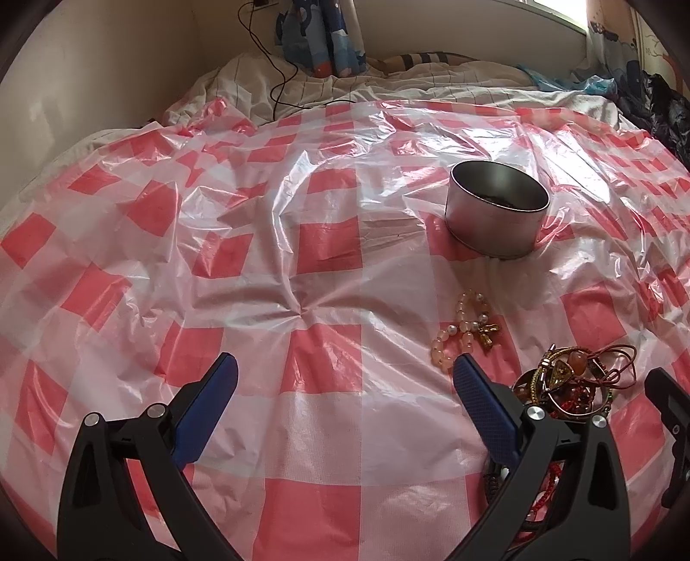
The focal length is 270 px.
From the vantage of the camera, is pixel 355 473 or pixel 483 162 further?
pixel 483 162

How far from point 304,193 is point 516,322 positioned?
0.804 ft

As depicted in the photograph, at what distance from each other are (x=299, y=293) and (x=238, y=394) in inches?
3.66

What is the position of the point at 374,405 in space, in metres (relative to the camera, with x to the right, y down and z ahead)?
(0.018, 0.072, 0.142)

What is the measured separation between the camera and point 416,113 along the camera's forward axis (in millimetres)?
453

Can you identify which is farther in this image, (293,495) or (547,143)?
(547,143)

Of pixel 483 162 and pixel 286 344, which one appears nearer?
pixel 286 344

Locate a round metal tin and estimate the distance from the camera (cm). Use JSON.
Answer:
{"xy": [496, 208], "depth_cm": 17.5}

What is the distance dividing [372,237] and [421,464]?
180 millimetres

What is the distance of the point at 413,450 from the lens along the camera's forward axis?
0.120 metres

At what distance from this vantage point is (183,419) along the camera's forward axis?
63 mm

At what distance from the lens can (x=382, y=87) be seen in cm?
62.9

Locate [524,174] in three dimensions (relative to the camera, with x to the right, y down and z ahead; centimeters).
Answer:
(18.6, -10.9, 20.9)

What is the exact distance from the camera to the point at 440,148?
0.354 m

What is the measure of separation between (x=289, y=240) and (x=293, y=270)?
0.034 meters

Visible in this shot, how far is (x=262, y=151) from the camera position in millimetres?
379

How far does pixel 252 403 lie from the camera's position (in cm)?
15.3

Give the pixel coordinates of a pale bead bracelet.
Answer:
(465, 330)

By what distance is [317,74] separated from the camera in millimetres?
633
